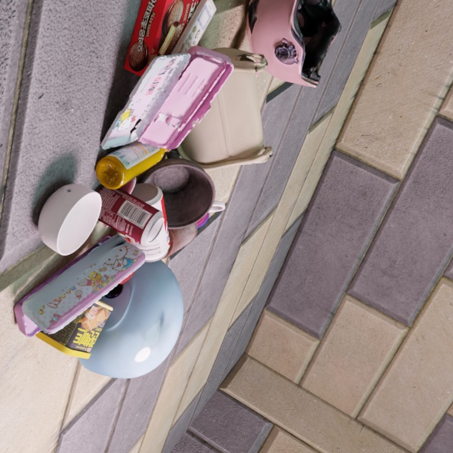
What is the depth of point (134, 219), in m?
1.107
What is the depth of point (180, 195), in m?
1.263
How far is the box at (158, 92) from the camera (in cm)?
105.3
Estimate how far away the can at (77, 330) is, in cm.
123.7
